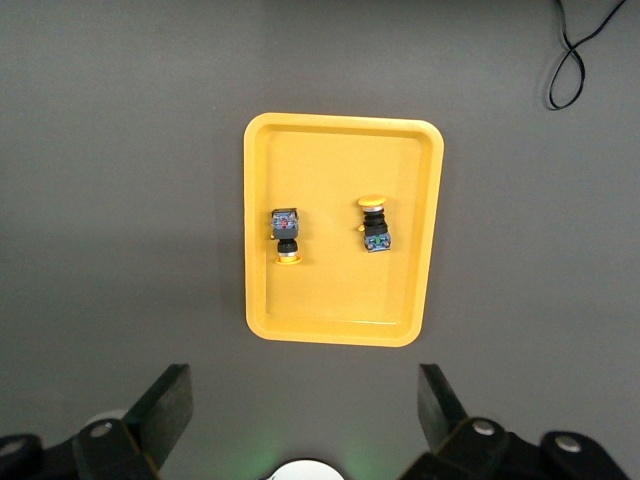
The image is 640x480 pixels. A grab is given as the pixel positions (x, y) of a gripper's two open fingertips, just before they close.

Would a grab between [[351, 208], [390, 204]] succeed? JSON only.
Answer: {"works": true}

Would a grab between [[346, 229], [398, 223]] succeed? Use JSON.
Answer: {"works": true}

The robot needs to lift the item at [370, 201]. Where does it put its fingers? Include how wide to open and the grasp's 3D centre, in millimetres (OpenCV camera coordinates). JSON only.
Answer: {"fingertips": [[345, 225], [398, 218]], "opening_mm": 77, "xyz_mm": [70, -28, 558]}

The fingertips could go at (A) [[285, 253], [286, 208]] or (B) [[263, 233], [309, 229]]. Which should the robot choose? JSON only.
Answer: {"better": "B", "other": "finger_hits_object"}

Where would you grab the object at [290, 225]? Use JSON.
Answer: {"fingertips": [[266, 234], [306, 233]]}

